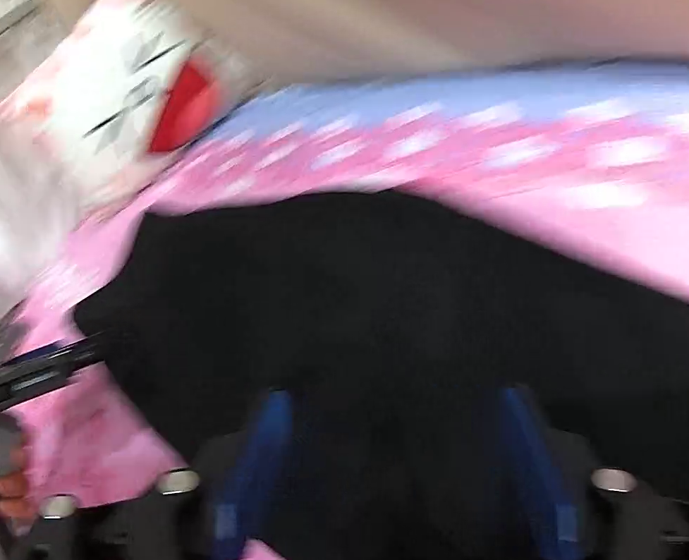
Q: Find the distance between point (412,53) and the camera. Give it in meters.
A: ~0.444m
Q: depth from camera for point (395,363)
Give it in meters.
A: ~0.224m
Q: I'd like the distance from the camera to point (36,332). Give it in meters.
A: ~0.564m
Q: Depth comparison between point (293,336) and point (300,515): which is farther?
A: point (293,336)
